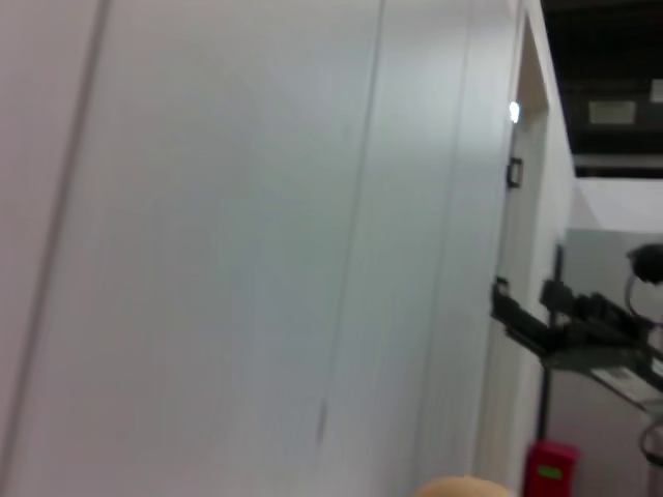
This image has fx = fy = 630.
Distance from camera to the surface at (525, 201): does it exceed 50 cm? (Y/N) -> Y
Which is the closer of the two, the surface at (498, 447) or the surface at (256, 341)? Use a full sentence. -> When the surface at (498, 447) and the surface at (256, 341) are compared by distance to the camera, the closer is the surface at (256, 341).
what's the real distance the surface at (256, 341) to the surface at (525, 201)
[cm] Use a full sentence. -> Measured point to point, the surface at (256, 341) and the surface at (525, 201) are 92.4 cm apart.
